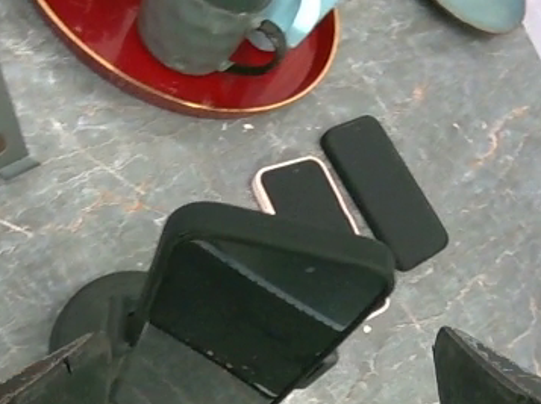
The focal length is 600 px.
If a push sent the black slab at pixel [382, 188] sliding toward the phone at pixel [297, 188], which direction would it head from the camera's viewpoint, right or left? left
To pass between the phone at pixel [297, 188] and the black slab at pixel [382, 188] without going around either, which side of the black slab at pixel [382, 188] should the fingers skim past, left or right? left
